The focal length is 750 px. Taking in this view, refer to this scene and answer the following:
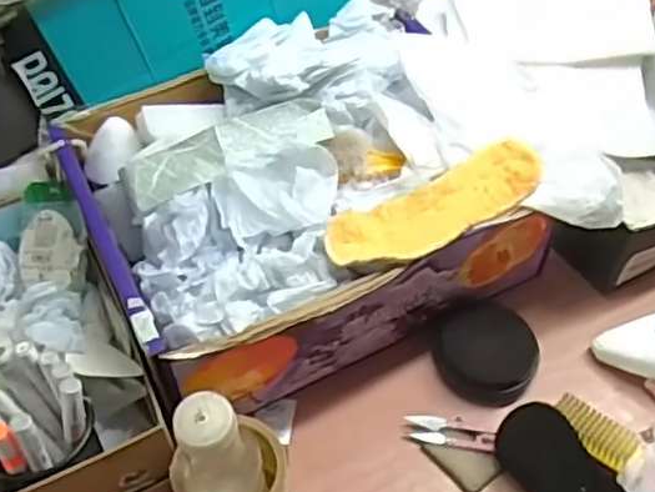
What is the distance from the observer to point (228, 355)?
0.583 meters

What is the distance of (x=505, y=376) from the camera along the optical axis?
67.5 cm

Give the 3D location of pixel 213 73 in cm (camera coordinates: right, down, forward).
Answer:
(-11.2, -17.0, 73.9)

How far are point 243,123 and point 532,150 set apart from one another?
0.844 ft

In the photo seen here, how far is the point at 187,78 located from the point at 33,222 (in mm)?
211

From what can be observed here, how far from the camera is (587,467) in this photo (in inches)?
24.08

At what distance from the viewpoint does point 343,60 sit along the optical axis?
71.4 cm

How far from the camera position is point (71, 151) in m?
0.702

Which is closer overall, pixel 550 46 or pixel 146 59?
pixel 146 59

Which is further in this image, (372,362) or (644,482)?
(372,362)

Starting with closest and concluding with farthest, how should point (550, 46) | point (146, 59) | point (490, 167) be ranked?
point (490, 167), point (146, 59), point (550, 46)

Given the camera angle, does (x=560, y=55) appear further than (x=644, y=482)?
Yes

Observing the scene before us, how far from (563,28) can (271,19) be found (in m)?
0.350

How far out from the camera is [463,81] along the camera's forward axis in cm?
71.1

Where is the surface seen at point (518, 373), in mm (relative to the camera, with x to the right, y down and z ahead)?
(172, 116, 679)

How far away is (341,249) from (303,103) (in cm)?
15.7

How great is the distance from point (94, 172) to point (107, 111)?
6.4 centimetres

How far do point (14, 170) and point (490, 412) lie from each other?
497 mm

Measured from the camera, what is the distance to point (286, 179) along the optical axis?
25.63 inches

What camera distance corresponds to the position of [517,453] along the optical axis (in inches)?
24.96

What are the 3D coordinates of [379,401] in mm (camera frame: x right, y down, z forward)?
(48, 142, 683)

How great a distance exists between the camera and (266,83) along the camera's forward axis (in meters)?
0.684

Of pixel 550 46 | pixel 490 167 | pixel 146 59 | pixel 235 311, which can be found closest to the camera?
pixel 235 311
